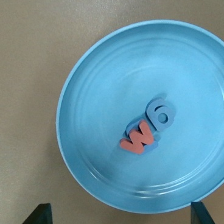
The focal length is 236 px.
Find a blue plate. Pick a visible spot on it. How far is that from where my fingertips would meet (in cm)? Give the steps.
Where the fingertips would meet: pixel (122, 206), depth ≈ 16.4 cm
Blue plate: pixel (209, 156), depth ≈ 26.8 cm
Ahead = object depth − fingertip depth = 26.8 − 16.4 = 10.4 cm
Right of the fingertips ≈ 9.3 cm
Down from the fingertips ≈ -1.8 cm
Distance = √(ahead² + right² + down²) = √(10.4² + 9.3² + (-1.8)²) = 14.1 cm
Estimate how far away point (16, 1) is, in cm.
20.5
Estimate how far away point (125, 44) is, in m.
0.217
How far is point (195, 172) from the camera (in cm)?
27.1
